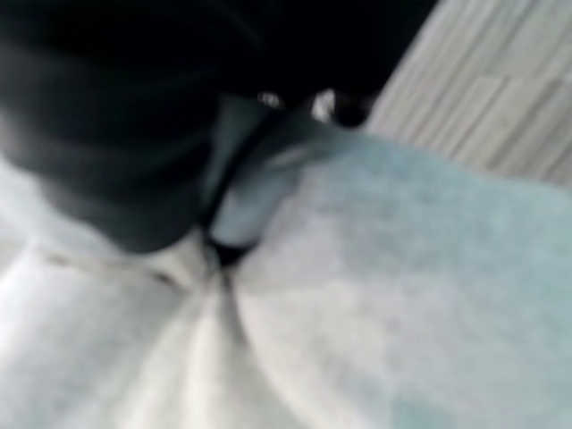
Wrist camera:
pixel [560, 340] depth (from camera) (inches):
2
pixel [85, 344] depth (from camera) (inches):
3
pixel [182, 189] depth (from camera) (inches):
3
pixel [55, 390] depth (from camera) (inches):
3
